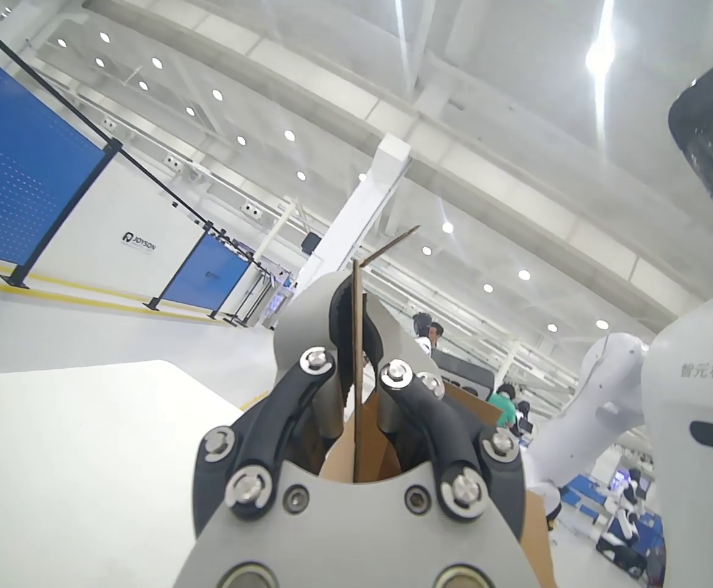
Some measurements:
Operator: What distance is the spot at pixel (489,351) from the camera at?
Options: 5.8 meters | 11.0 meters | 3.1 meters
Robot: 5.8 meters
Operator: Distance from the spot at pixel (118,323) to the spot at pixel (101,44)?
Options: 5.7 meters | 0.9 meters | 1.6 meters | 3.0 meters
Robot: 5.7 meters
Operator: Please report the distance between the lens and the spot at pixel (85,288).
Options: 2.3 meters | 5.0 meters | 10.8 meters | 23.6 meters
Robot: 2.3 meters
Operator: Depth order question: does the spot at pixel (266,521) come after the spot at pixel (118,323) going away from the camera?
Options: Yes | No
Robot: No
